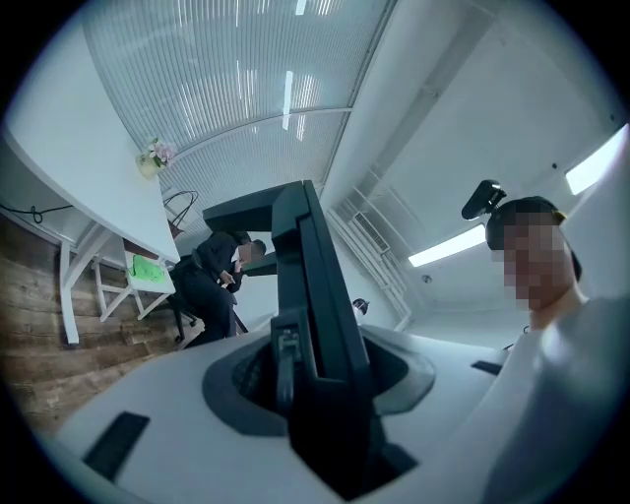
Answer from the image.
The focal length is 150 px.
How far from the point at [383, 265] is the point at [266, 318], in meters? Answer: 2.22 m
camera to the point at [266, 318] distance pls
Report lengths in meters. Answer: 2.26 m
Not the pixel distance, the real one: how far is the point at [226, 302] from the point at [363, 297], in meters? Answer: 2.53 m
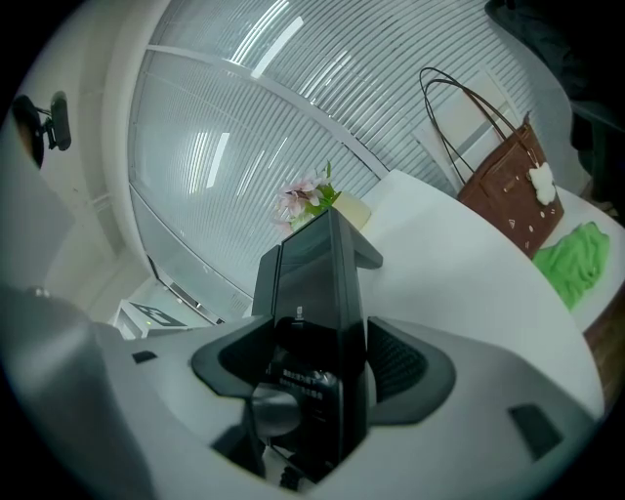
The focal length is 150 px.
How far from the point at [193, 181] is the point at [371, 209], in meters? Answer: 0.78 m
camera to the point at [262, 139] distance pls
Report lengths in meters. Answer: 0.42 m
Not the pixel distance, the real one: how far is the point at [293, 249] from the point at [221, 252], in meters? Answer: 0.83 m
